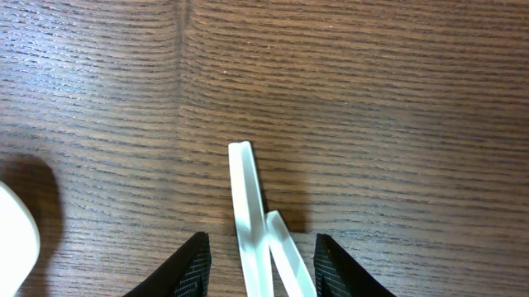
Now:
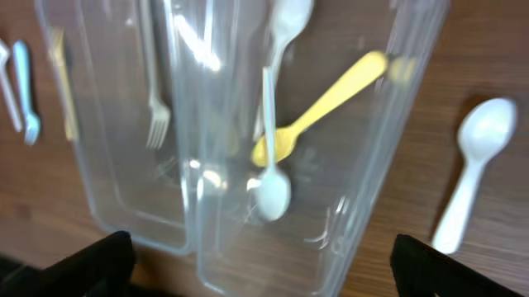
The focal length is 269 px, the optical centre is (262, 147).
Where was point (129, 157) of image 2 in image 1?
out of view
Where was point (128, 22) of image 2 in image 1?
out of view
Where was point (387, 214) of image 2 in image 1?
out of view
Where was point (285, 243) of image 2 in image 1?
out of view
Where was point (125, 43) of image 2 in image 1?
out of view
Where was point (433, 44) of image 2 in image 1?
out of view
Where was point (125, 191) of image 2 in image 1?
out of view
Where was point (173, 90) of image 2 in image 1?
out of view
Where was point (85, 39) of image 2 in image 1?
out of view
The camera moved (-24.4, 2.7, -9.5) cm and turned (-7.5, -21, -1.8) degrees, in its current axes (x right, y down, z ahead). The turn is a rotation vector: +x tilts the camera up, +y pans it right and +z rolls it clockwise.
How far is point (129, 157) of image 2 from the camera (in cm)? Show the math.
Same point in image 1: out of view, so can't triangulate
Depth by eye ≈ 38.3 cm
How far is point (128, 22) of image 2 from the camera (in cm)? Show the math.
Same point in image 1: out of view, so can't triangulate
Depth by eye ≈ 30.8 cm
